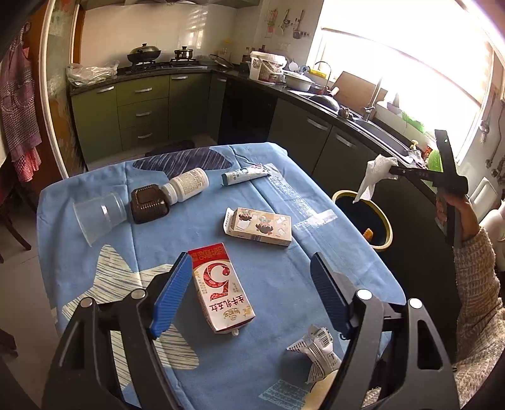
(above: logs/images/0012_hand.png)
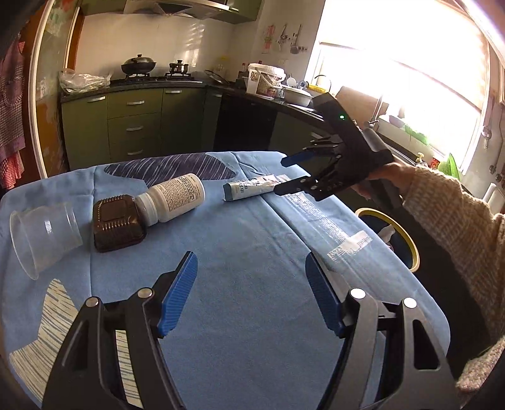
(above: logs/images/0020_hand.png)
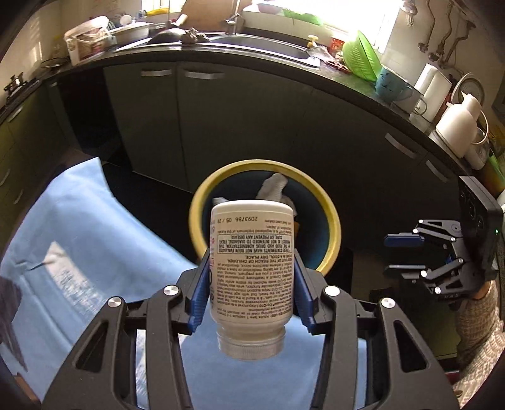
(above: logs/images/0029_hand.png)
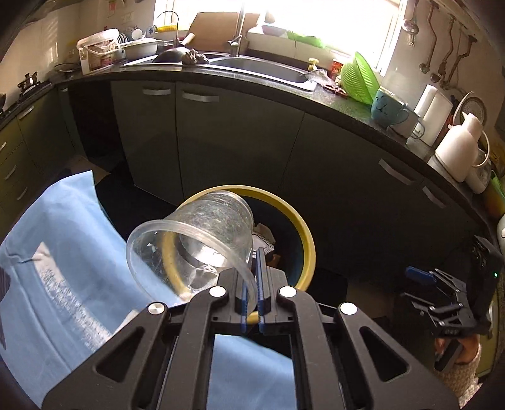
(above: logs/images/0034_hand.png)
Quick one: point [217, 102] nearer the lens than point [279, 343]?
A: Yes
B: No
A
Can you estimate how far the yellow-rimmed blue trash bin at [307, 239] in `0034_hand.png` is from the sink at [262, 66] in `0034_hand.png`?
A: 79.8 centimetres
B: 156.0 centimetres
A
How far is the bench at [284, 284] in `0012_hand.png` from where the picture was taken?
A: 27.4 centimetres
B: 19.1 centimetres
A
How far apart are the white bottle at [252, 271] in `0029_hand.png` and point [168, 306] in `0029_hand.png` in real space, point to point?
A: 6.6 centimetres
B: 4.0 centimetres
B
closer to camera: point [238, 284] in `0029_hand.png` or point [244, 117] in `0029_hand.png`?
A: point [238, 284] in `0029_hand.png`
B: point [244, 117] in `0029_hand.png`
A
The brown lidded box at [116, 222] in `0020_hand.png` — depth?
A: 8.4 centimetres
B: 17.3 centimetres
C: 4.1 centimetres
B
